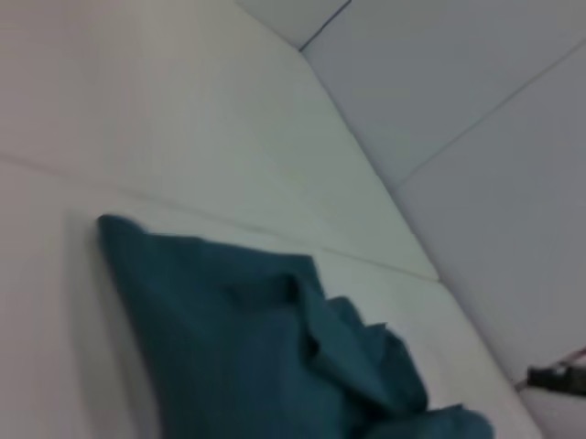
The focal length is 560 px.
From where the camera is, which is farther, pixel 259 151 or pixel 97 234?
pixel 259 151

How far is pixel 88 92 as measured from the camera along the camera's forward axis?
0.47 meters

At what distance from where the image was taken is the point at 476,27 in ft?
2.99

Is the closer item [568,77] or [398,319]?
[398,319]

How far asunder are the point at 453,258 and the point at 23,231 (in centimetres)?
70.6

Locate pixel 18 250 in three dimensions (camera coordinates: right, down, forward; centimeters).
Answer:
(-14.9, 1.5, 31.3)

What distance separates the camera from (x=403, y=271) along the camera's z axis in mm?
780

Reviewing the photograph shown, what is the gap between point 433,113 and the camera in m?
0.94

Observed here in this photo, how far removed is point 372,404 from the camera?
0.42 metres

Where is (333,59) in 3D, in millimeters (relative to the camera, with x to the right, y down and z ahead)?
(92, -318, 1089)

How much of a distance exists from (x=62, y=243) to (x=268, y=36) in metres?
0.78

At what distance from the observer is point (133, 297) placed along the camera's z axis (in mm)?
347

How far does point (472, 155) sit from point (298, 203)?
0.38 m

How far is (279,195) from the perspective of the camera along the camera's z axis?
62.6 cm

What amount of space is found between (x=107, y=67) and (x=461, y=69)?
61.4cm

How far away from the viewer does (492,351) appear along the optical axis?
838 mm

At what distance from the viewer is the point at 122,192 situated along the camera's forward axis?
0.42 metres

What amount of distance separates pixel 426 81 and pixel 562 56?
214 mm

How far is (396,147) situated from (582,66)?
1.002ft

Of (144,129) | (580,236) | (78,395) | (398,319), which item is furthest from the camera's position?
(580,236)

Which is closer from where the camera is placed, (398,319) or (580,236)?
(398,319)

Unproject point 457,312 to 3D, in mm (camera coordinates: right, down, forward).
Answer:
(257, 135, 844)

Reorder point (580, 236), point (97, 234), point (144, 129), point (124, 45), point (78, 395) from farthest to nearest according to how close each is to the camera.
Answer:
point (580, 236) > point (124, 45) > point (144, 129) > point (97, 234) > point (78, 395)
